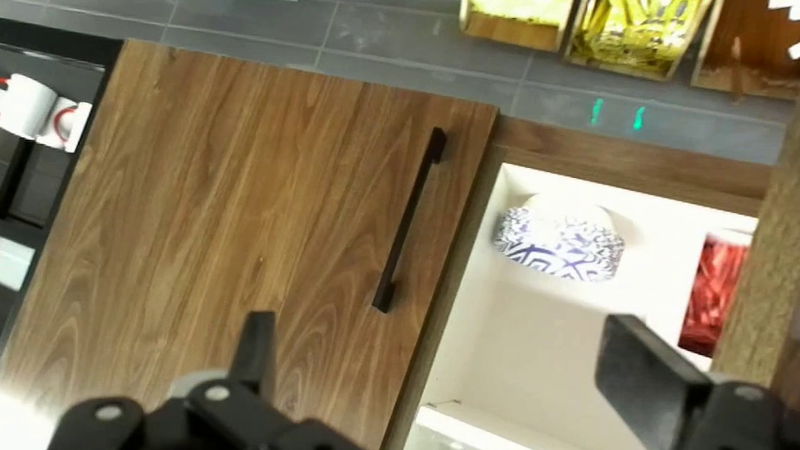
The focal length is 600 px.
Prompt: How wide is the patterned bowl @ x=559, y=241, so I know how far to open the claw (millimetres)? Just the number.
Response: 90

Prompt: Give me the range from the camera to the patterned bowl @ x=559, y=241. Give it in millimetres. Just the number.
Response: 675

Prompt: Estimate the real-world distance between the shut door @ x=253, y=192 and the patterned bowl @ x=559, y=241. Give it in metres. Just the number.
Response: 0.383

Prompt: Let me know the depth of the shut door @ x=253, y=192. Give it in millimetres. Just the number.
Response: 795

